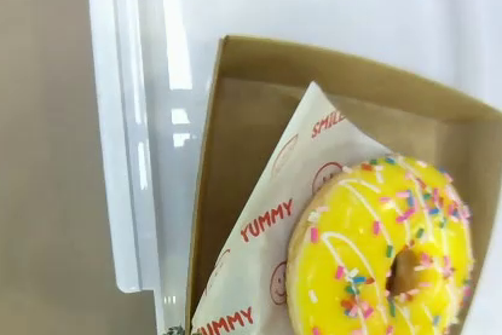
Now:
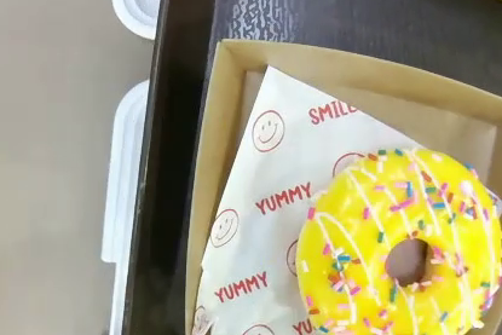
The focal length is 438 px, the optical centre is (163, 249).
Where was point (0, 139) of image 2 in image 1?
out of view
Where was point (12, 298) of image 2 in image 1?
out of view
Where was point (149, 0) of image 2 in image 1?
out of view
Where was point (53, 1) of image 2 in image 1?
out of view
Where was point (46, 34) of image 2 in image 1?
out of view
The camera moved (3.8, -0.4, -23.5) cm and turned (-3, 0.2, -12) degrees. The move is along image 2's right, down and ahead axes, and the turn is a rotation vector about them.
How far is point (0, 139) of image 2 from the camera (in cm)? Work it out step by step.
Same point in image 1: out of view, so can't triangulate
Depth by eye ≈ 42.5 cm
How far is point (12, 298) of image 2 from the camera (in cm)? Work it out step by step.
Same point in image 1: out of view, so can't triangulate
Depth by eye ≈ 49.1 cm
